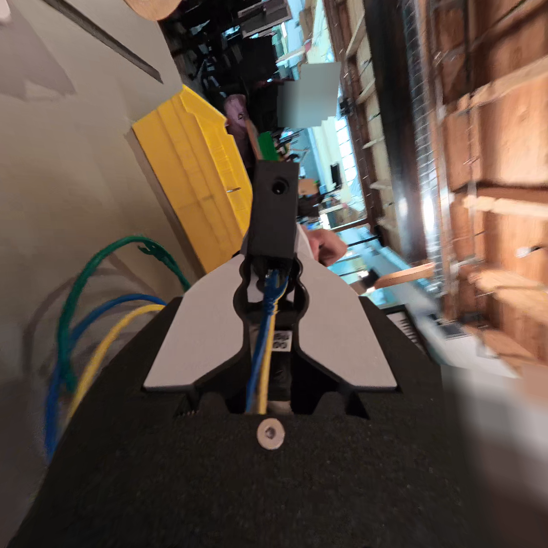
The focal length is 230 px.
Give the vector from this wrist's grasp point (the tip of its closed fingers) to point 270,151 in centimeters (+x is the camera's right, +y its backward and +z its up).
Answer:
(-2.9, -164.4, 94.2)

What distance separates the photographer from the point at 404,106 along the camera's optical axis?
3421 millimetres

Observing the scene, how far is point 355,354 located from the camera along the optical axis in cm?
7.0

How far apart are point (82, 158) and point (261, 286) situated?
24.0cm

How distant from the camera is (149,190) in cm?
34.5

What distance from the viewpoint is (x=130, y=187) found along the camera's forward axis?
12.01 inches

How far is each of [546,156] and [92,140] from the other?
3.980 m

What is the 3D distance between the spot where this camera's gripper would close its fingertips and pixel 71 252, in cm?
19.6

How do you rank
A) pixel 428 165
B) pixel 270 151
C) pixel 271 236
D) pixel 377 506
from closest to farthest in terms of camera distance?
1. pixel 377 506
2. pixel 271 236
3. pixel 270 151
4. pixel 428 165

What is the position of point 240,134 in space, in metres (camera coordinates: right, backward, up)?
(-0.287, -1.949, 1.180)

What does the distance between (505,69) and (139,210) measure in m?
4.263

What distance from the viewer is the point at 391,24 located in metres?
3.114

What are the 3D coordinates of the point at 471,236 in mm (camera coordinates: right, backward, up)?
(3238, -3767, 615)

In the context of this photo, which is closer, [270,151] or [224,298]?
[224,298]

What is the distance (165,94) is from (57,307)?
507mm

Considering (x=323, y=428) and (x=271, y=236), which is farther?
(x=271, y=236)

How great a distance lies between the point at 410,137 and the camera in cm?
356.4

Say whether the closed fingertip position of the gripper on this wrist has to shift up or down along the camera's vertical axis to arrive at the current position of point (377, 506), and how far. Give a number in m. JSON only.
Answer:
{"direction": "down", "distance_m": 0.050}

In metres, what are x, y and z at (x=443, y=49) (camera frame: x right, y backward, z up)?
(2.277, -3.080, 3.003)

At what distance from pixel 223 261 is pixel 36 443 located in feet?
0.989

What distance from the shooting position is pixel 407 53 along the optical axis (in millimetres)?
2922

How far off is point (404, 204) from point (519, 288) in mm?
1965

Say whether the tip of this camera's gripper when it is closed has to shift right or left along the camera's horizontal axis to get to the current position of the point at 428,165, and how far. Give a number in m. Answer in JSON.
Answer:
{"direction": "right", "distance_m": 2.230}

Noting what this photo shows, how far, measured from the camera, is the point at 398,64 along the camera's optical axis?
3.255m

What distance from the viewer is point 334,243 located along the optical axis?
0.232 meters

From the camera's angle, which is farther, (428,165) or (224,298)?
(428,165)

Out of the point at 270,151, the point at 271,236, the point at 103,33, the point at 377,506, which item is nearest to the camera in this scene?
the point at 377,506
